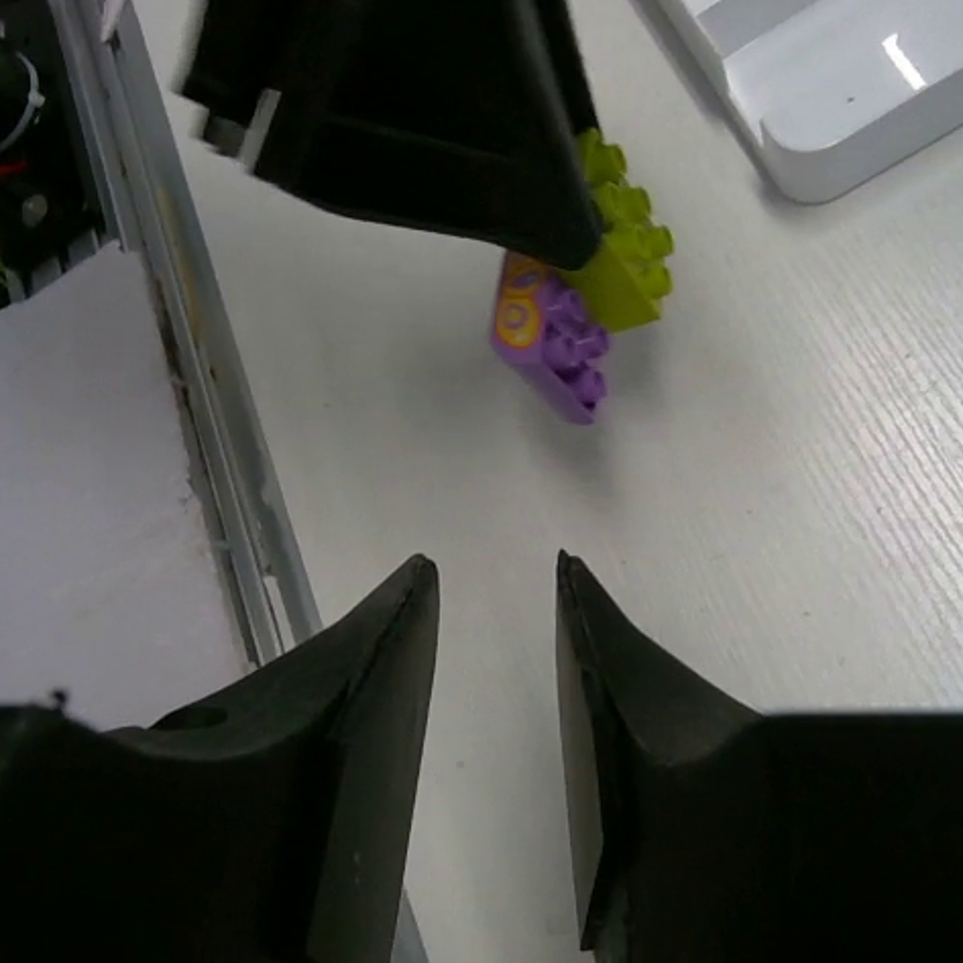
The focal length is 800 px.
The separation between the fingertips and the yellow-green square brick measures one hundred eleven millimetres.
